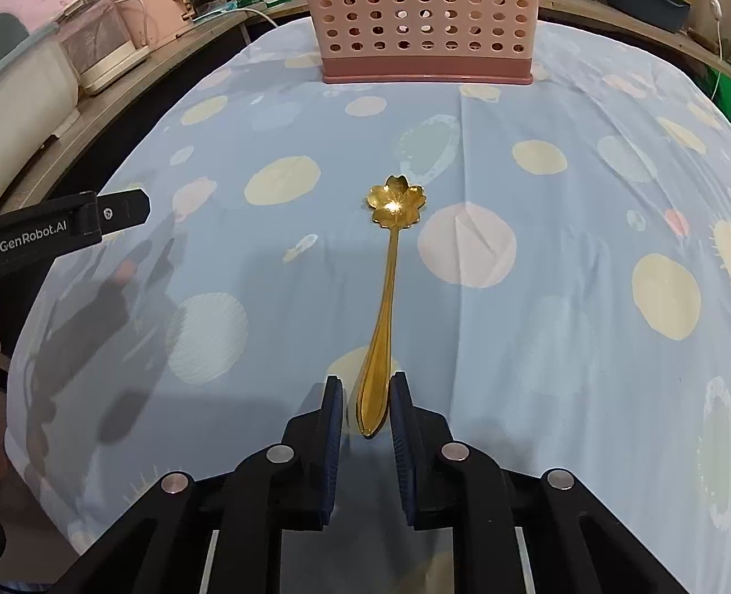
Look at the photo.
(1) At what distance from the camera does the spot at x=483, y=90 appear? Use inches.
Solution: Approx. 8.7 in
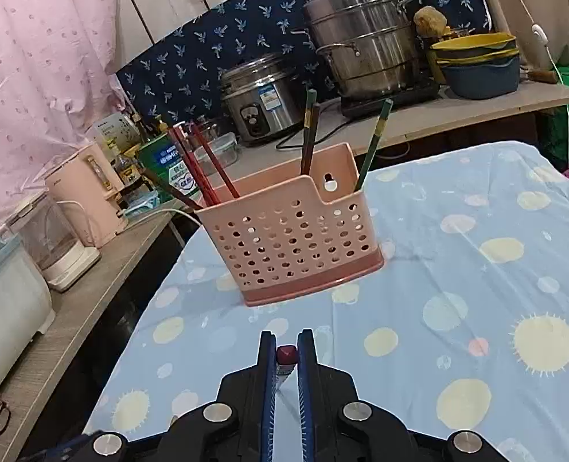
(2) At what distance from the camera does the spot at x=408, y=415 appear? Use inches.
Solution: Approx. 9.7 in
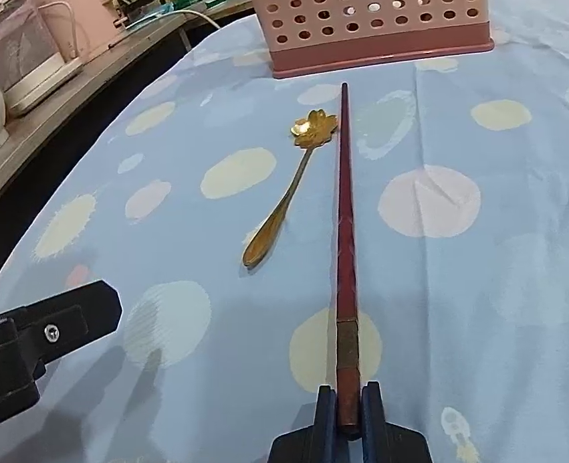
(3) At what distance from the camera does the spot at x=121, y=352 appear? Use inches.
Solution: Approx. 6.8 in
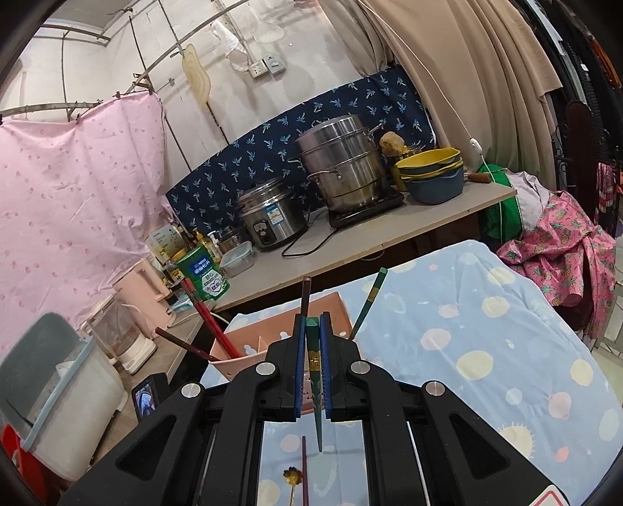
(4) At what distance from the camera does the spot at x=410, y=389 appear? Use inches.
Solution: Approx. 2.7 in
